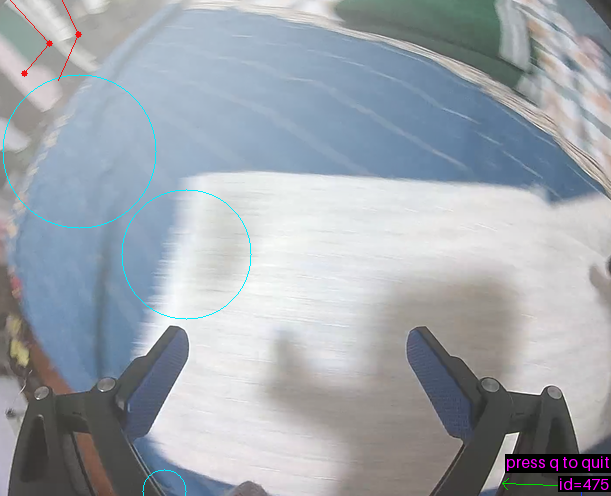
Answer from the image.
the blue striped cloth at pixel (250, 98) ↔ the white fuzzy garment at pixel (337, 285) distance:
22.8 cm.
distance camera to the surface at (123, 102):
31.3 cm.
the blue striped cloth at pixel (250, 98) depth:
26.9 cm.
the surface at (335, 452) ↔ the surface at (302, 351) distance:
9.1 cm.
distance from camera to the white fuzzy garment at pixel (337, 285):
20.6 cm.
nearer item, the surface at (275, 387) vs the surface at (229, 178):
The surface at (275, 387).
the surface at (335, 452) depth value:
16.5 cm.
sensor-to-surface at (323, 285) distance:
20.7 cm.
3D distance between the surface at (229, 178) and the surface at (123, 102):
29.1 cm.
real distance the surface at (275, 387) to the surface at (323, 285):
9.0 cm.
